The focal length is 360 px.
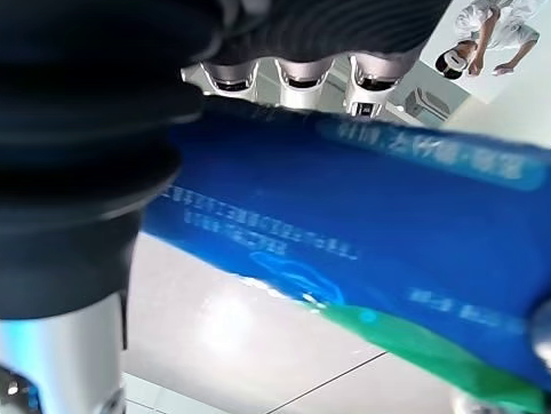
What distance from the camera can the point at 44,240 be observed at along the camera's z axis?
0.059m

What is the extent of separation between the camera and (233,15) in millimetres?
73

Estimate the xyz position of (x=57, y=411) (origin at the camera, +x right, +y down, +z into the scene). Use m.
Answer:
(-0.045, 0.042, 0.070)

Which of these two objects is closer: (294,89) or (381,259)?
(381,259)

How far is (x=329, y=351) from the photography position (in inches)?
33.65

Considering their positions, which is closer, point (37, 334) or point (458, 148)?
point (37, 334)

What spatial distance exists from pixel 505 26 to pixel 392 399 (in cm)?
83.5

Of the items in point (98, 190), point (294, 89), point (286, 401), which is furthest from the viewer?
point (286, 401)

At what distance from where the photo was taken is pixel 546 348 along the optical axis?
0.242 feet

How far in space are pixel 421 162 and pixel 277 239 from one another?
41 mm

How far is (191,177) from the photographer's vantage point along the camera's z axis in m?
0.108

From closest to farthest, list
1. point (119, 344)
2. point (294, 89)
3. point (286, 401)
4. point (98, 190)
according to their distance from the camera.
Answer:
point (98, 190), point (119, 344), point (294, 89), point (286, 401)

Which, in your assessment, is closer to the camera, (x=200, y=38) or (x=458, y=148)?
(x=200, y=38)

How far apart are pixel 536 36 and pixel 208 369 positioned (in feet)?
3.367

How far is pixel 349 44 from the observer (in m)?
0.099

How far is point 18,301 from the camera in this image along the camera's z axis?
2.43 inches

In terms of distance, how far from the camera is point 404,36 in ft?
0.313

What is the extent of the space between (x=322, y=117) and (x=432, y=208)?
3.8cm

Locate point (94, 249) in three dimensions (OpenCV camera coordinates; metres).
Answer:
(-0.035, 0.008, 0.068)

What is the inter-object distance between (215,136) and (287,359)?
2.964 feet

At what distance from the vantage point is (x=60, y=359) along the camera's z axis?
6.8cm

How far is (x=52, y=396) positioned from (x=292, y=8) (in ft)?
0.313

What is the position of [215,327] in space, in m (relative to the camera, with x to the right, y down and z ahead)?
(-0.157, 0.310, 0.895)
